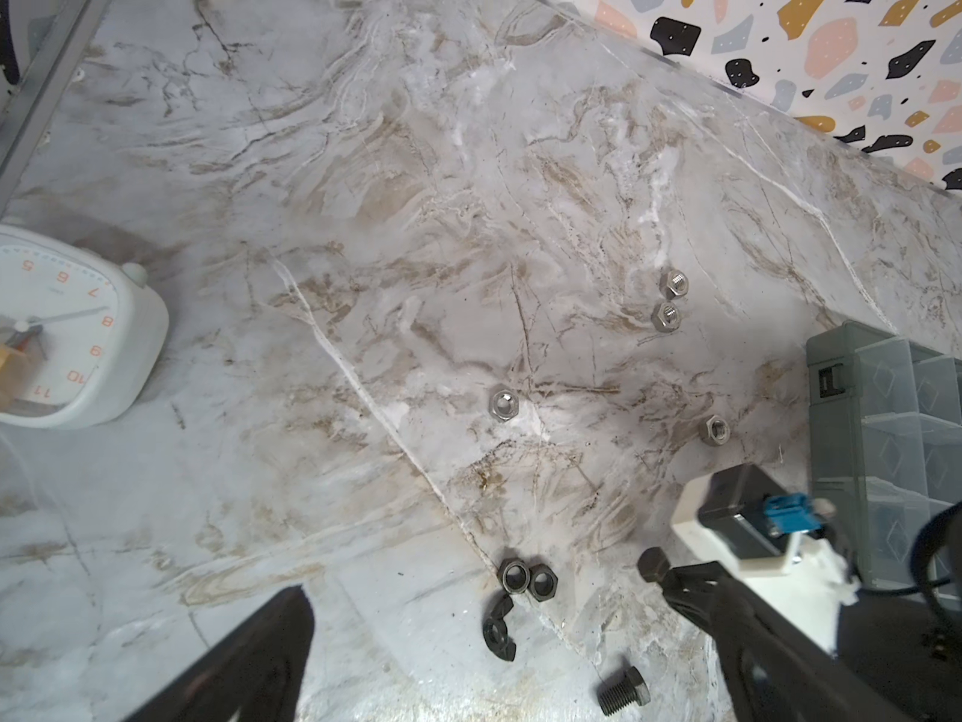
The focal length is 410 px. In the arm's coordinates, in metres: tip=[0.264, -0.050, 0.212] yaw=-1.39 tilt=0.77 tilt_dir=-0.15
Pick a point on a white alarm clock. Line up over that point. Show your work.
White alarm clock: pixel (70, 349)
Where the gripper would land: (422, 536)
Offset right in the picture ≈ -0.198 m
Offset up in the picture ≈ 0.100 m
Picture right, in the arm's axes = (cos(yaw), sin(yaw)) = (cos(-1.39), sin(-1.39)) = (0.180, -0.984)
Picture up, in the arm's axes = (-sin(yaw), cos(yaw)) = (0.984, 0.180)
Move = offset right × picture right + offset up × picture up = -0.198 × (0.180, -0.984) + 0.100 × (0.984, 0.180) = (0.063, 0.213) m
Goal = tip + move = (0.264, -0.050) + (0.063, 0.213) = (0.327, 0.163) m
Length of the move = √(0.063² + 0.213²) = 0.222 m
Lined up before moving (within 0.02 m)? 0.222 ≥ 0.02, so no
